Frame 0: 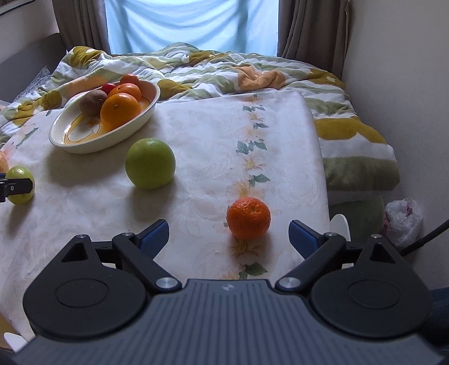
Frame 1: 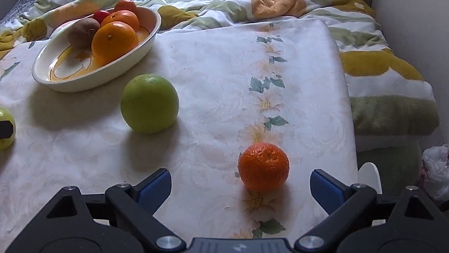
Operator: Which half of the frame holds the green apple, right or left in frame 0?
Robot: left
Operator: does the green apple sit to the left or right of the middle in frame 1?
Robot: left
